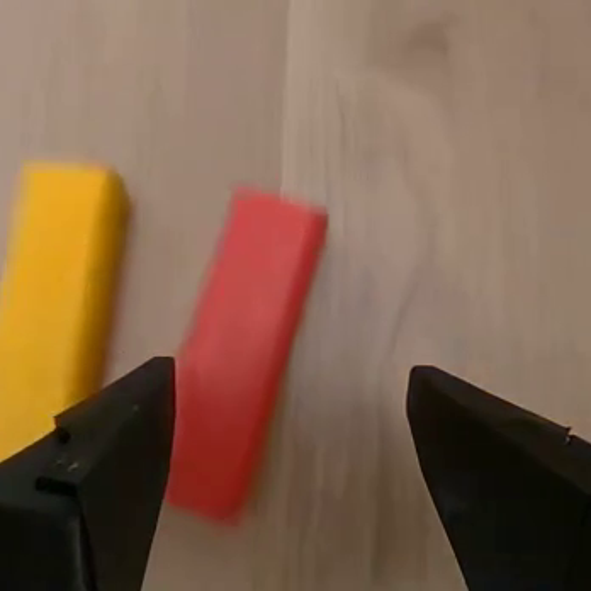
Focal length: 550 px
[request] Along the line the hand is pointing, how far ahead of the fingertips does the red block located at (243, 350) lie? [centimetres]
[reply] 1.8 centimetres
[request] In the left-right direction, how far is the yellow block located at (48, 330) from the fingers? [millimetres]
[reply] Left 58 millimetres
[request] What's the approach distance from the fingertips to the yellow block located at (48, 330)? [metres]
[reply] 0.019 metres
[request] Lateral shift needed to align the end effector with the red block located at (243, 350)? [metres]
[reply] Left 0.013 metres
